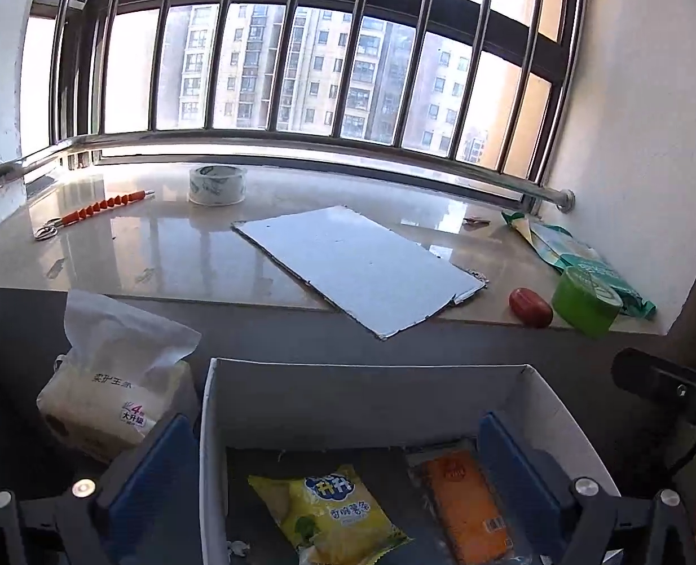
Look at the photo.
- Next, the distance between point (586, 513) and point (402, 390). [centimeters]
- ~23.3 centimeters
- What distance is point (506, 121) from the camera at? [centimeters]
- About 67.4 centimeters from the camera.
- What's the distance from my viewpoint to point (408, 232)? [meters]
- Approximately 0.534 meters.
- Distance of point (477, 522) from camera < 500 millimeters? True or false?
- true
